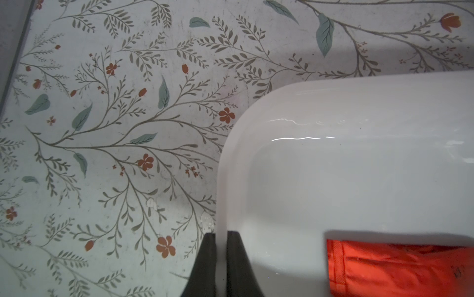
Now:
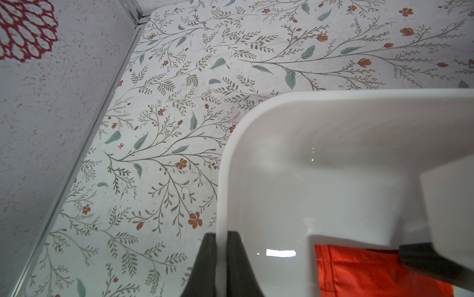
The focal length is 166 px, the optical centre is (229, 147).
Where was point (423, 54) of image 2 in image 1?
out of view
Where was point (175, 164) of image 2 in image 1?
[136, 162]
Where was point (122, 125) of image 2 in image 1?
[49, 85]
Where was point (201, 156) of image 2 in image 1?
[175, 154]
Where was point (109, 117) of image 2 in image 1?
[27, 68]
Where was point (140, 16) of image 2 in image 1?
out of view
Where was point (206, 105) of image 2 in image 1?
[184, 67]
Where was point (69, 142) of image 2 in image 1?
out of view
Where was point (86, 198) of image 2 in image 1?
[8, 197]
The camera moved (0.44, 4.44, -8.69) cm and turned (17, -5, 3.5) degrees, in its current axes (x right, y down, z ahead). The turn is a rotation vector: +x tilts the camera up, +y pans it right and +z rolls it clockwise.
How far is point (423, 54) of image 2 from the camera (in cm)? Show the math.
In image 1: out of view, so can't triangulate
Depth by eye ≈ 21.9 cm
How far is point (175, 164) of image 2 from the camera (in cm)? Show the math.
In image 1: (136, 162)
Lens distortion: small
Without the rotation = (136, 162) rotated by (-17, 5, -3.5) degrees = (151, 218)
Shift in y = 218 - 164 = 54 px
Pixels from centre = 218 - 147 = 71 px
Depth = (focal length · move down - pixels from centre · move ahead) / shift = (166 · 4.44 - 71 · (-8.69)) / 54 = (737.04 - (-616.99)) / 54 = 1354.03 / 54 = 25.1 cm
